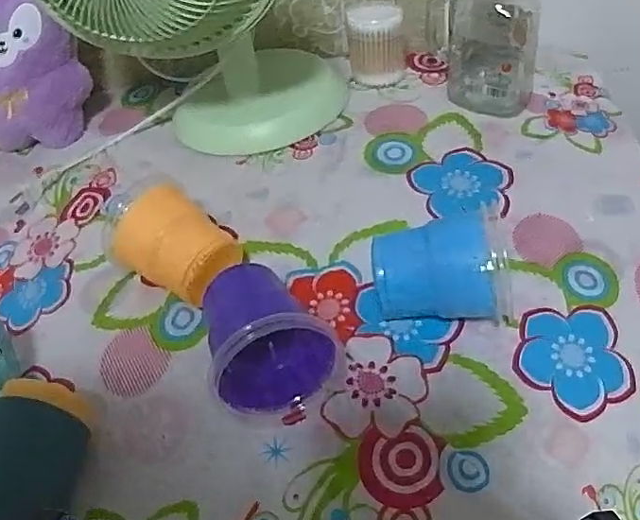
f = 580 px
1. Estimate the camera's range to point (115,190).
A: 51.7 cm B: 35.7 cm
A
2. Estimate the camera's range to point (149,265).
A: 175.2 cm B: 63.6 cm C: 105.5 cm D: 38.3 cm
D
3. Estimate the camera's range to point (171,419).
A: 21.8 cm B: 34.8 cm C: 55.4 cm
B
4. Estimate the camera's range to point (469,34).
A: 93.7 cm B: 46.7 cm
B
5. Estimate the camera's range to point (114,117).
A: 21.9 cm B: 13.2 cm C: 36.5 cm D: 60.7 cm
D
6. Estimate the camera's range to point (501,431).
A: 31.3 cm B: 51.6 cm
A
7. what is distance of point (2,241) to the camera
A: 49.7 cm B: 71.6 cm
A
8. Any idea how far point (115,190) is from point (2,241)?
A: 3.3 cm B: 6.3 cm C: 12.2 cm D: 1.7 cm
C
